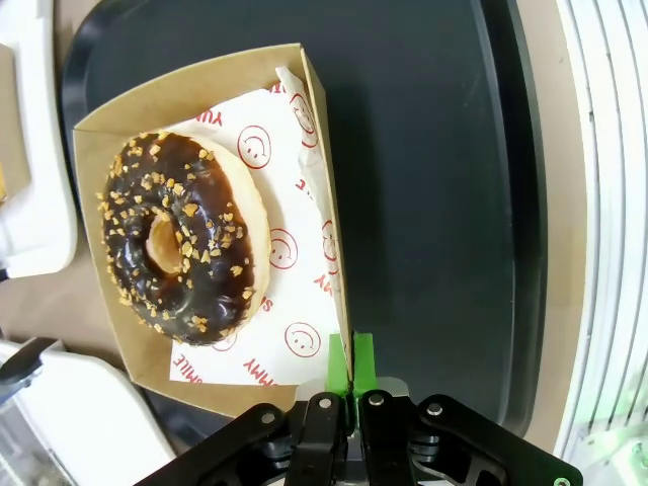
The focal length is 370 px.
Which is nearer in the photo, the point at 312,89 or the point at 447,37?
the point at 312,89

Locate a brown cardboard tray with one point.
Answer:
[319, 112]

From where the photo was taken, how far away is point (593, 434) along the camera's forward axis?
32.1cm

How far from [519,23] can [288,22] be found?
11.1cm

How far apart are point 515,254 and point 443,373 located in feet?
0.256

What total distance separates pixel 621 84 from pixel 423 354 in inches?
10.98

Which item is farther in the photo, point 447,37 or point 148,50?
point 148,50

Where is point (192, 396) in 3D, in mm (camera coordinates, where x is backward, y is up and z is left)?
(-168, -75, 67)

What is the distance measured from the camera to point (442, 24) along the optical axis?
142 millimetres

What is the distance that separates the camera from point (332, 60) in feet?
0.521

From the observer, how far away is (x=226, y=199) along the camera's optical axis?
120 mm

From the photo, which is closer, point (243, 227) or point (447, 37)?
point (243, 227)

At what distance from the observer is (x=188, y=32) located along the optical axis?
0.169 meters

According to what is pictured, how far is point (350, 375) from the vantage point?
118 mm

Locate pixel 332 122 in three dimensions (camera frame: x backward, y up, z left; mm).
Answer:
(-168, 60, -4)

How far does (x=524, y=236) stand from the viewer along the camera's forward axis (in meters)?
0.158

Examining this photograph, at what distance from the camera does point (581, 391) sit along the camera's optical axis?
1.012ft

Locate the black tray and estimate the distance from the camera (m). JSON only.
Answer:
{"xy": [435, 152], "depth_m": 0.161}

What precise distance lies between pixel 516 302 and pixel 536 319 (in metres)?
0.014
